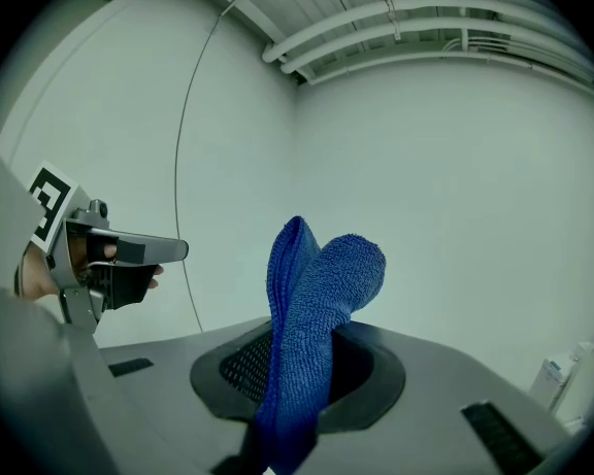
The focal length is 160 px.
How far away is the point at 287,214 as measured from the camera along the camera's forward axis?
1.150 m

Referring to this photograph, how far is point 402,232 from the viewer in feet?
2.531

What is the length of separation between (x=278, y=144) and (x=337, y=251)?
1215mm

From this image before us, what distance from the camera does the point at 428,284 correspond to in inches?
26.37

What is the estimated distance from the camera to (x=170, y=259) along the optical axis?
148 millimetres

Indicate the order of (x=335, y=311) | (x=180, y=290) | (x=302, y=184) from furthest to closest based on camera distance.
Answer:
(x=302, y=184) → (x=180, y=290) → (x=335, y=311)

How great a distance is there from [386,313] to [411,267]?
0.311 metres

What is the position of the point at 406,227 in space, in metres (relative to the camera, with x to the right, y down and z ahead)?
(0.612, -0.061, 0.759)

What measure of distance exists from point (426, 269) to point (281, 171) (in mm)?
1125

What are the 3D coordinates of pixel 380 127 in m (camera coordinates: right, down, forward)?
(0.549, -0.744, 0.845)

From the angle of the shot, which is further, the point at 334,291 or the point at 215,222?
the point at 215,222

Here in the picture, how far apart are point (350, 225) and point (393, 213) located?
0.269m

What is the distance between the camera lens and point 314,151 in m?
1.124

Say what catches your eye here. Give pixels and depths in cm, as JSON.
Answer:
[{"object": "blue cloth", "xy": [317, 290], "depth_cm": 8.3}]

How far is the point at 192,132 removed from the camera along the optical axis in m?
0.567

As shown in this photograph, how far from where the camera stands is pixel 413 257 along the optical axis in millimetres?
731

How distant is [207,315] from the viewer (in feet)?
2.064
